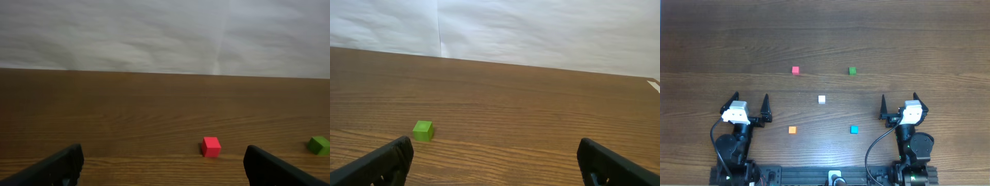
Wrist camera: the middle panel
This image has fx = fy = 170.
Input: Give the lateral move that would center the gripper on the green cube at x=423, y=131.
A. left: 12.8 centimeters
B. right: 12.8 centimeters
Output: A
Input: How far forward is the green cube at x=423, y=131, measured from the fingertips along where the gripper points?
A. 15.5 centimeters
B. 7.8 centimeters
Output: A
